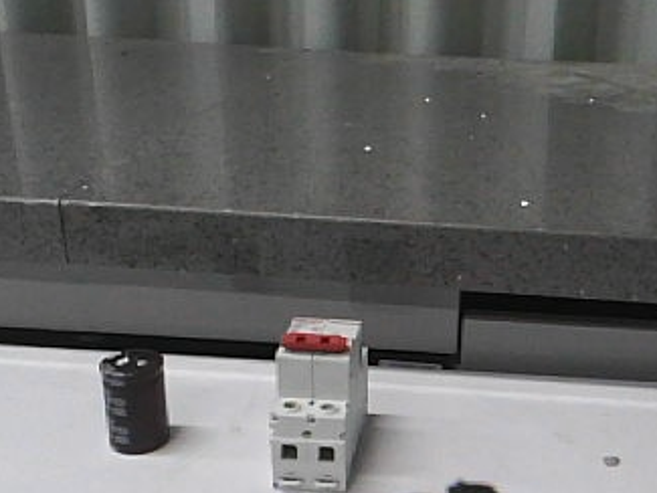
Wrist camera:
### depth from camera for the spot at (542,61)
104.9 cm from the camera.

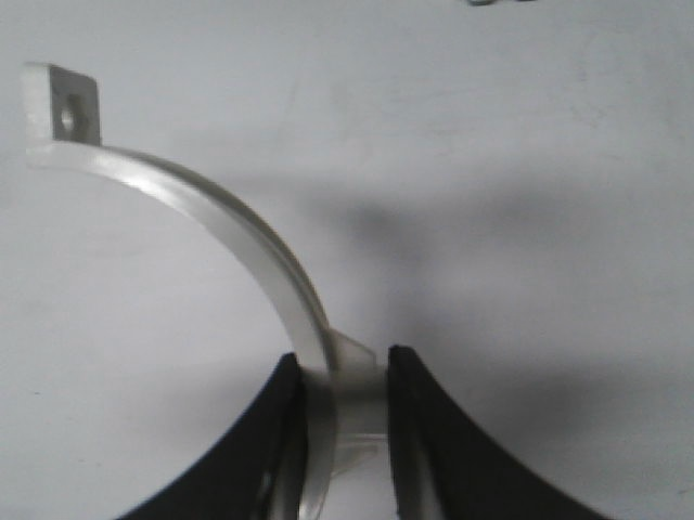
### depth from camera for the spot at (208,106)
20.1 cm from the camera.

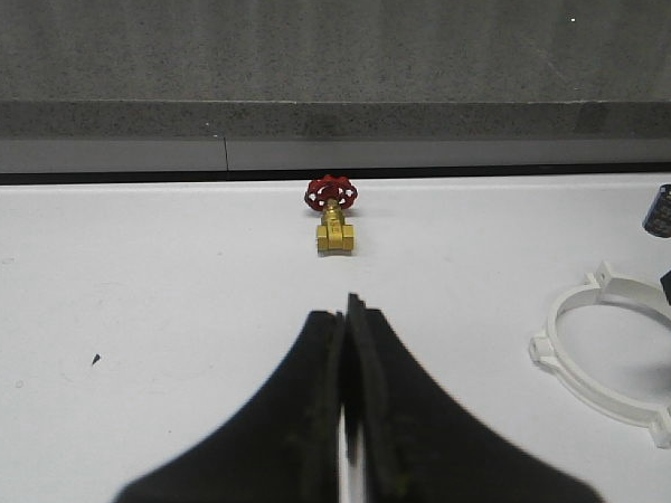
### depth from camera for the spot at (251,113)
53.4 cm from the camera.

